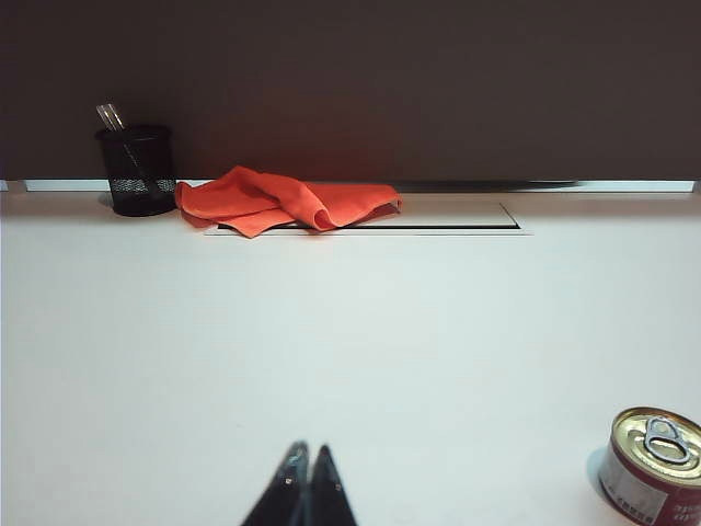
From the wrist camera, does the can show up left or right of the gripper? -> Right.
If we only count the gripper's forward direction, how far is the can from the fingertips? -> Roughly 10.6 cm.
